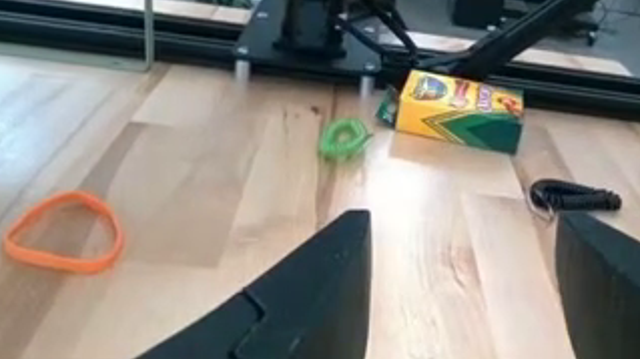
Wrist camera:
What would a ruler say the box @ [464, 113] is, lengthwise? 0.097 metres.
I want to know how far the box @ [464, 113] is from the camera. 0.499 metres.
